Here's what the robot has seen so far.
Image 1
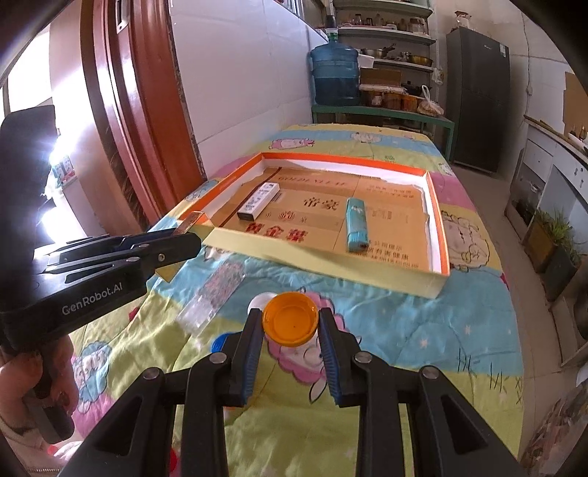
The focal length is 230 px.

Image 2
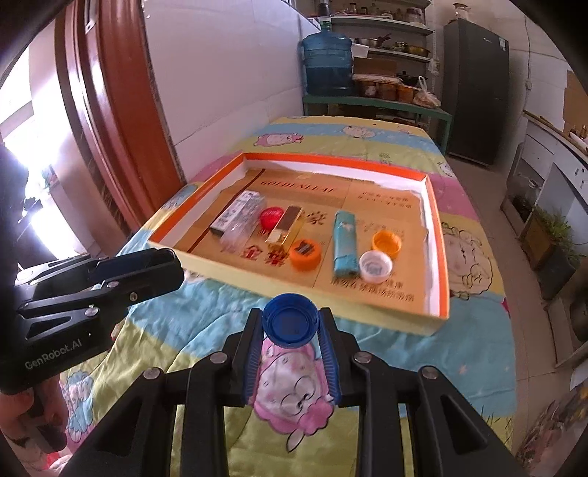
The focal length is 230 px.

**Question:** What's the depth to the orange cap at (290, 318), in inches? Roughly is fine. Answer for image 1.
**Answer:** 5 in

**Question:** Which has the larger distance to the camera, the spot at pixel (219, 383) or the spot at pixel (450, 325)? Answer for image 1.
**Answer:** The spot at pixel (450, 325)

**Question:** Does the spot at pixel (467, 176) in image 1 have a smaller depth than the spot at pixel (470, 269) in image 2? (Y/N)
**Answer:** N

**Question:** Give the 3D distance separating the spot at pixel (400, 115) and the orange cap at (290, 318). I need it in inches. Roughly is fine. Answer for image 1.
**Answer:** 50 in

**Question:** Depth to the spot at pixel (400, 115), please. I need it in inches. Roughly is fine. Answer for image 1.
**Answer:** 36 in

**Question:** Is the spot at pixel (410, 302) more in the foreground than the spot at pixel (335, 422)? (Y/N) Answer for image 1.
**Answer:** N

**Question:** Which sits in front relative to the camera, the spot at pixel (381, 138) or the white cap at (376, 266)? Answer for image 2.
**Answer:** The white cap at (376, 266)

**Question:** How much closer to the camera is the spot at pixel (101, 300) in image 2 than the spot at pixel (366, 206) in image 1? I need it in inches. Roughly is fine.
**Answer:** 8 in

